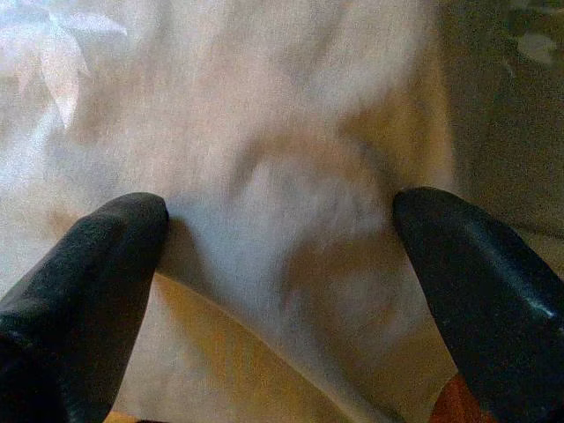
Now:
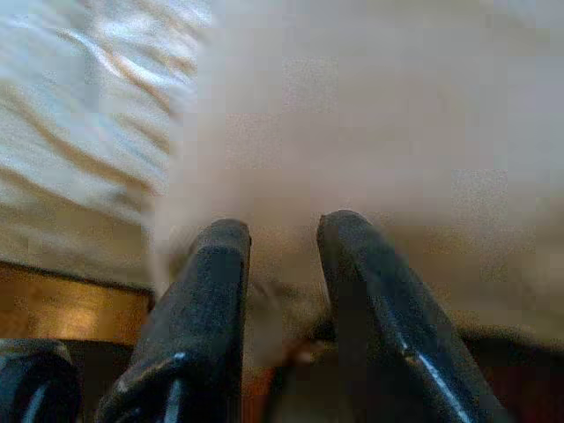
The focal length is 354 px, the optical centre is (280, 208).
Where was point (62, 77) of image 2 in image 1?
out of view
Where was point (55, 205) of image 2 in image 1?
out of view
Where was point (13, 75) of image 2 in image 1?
out of view
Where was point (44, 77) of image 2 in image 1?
out of view
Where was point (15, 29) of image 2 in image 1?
out of view
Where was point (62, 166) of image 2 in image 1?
out of view
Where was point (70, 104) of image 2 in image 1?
out of view
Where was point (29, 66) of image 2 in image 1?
out of view
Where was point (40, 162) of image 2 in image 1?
out of view
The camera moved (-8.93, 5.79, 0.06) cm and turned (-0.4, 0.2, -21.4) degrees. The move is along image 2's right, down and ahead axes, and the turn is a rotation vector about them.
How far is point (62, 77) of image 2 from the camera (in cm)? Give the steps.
Same point in image 1: out of view, so can't triangulate
Depth ≈ 23.5 cm
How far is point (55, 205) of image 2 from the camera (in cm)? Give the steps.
Same point in image 1: out of view, so can't triangulate
Depth ≈ 24.4 cm
